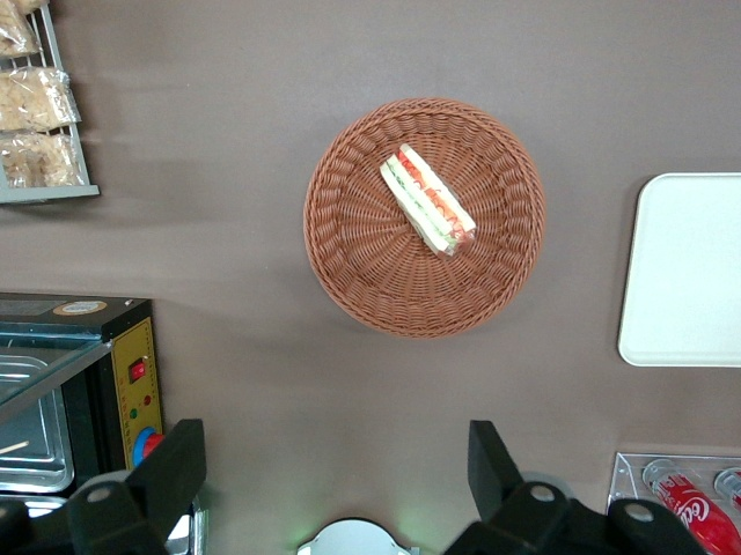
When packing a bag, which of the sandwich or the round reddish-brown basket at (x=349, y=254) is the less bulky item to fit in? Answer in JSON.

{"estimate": "the sandwich"}

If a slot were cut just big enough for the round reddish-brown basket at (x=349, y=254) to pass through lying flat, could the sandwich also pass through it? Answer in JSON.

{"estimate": "yes"}

